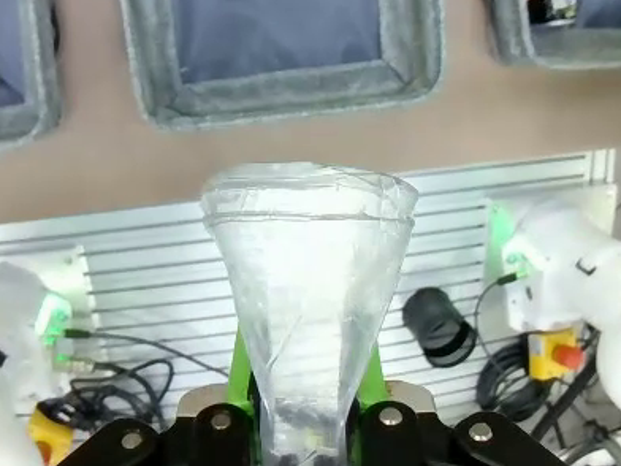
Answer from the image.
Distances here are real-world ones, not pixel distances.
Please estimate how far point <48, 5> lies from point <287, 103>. ~25.4 centimeters
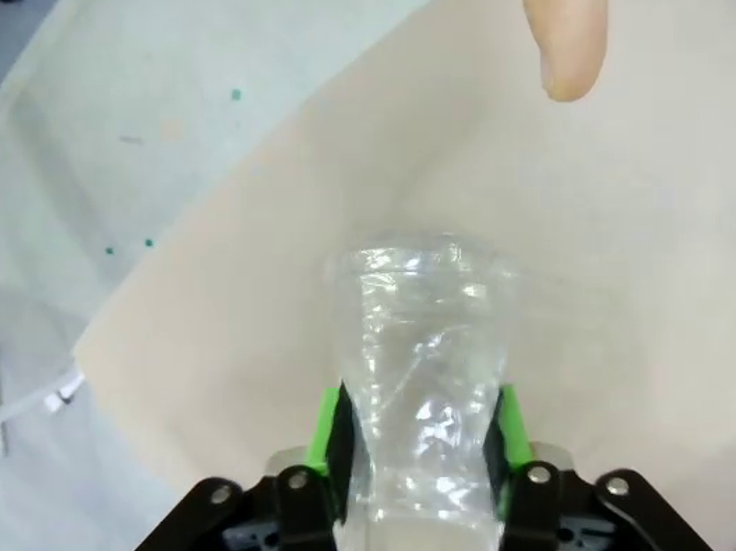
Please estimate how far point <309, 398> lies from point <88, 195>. ~128.7 centimeters
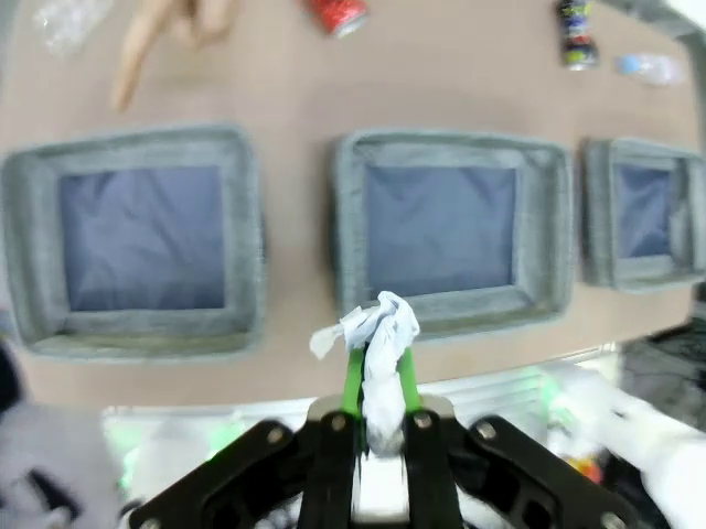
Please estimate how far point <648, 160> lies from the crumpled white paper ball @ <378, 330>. ~65.3 centimeters
